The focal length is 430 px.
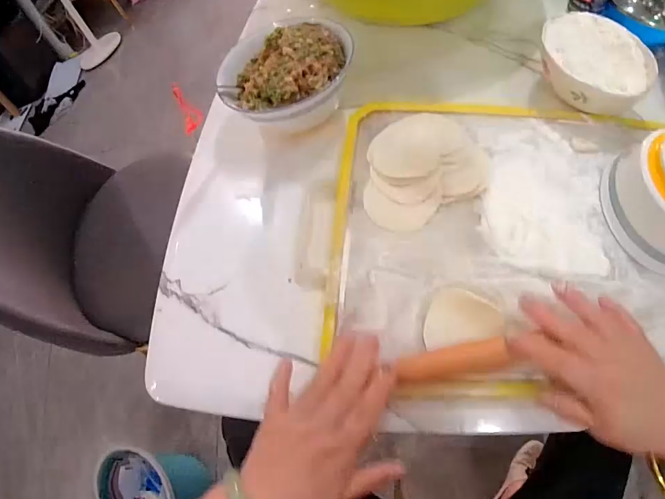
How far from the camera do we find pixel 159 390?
408 mm

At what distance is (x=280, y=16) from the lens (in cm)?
59.3

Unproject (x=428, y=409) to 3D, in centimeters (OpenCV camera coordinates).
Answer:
(7.7, 13.3, 32.9)

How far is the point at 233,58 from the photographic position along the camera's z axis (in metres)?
0.458

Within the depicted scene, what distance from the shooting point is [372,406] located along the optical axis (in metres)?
0.297

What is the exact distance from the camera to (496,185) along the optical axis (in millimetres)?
378

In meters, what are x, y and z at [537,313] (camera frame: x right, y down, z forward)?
(0.158, 0.050, 0.299)

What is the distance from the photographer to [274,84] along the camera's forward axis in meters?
0.385

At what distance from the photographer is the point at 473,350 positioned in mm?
296

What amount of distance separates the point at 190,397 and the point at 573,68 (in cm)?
51.3

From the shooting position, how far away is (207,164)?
1.597ft

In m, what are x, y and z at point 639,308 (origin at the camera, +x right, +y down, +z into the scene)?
(0.270, 0.052, 0.303)

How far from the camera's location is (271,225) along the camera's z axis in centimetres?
43.4

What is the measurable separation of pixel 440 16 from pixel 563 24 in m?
0.206

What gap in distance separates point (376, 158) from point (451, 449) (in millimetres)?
846
